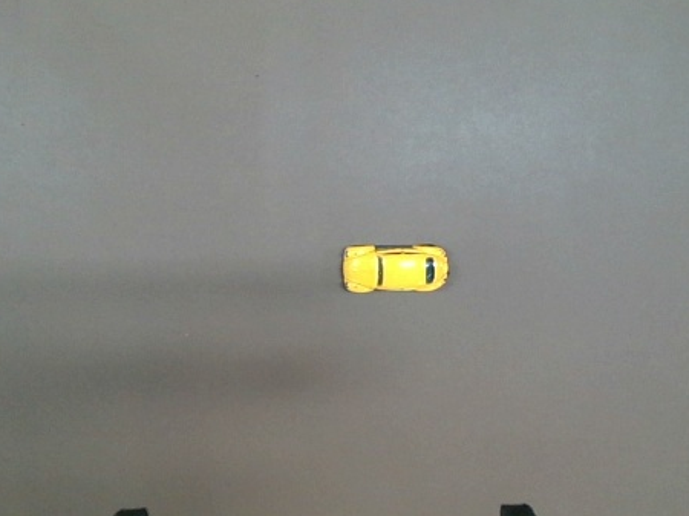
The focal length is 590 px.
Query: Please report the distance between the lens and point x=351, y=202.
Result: Roughly 61.5 centimeters.
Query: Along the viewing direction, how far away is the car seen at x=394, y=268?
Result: Roughly 57.4 centimeters.
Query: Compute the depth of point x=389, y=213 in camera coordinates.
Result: Roughly 61.4 centimeters.
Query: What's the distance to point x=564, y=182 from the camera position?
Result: Roughly 60.2 centimeters.
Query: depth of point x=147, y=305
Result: Roughly 63.6 centimeters.
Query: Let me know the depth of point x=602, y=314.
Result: Roughly 61.2 centimeters.
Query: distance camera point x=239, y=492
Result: Roughly 65.4 centimeters.
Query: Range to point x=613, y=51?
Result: Roughly 58.3 centimeters.
